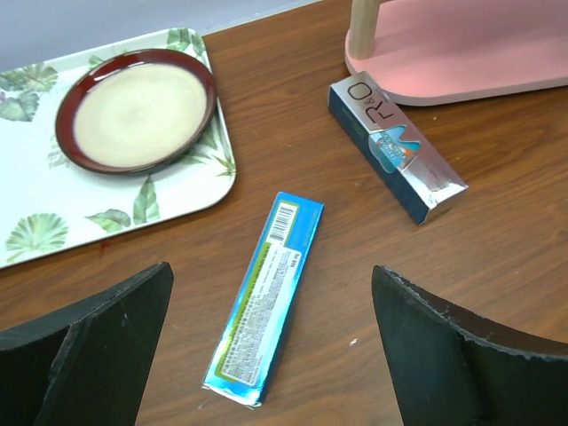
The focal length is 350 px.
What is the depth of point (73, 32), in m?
0.490
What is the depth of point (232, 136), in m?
0.432
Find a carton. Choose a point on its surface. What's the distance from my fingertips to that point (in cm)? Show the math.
Where the fingertips would meet: at (270, 273), depth: about 14.8 cm
Carton: at (267, 297), depth: about 30.4 cm
Ahead = object depth - fingertip depth = 30.4 - 14.8 = 15.6 cm
Right of the fingertips: about -1.1 cm
Down from the fingertips: about 4.7 cm
Straight-line distance = sqrt(ahead^2 + right^2 + down^2) = sqrt(15.6^2 + (-1.1)^2 + 4.7^2) = 16.3 cm
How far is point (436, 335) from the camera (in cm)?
8.6
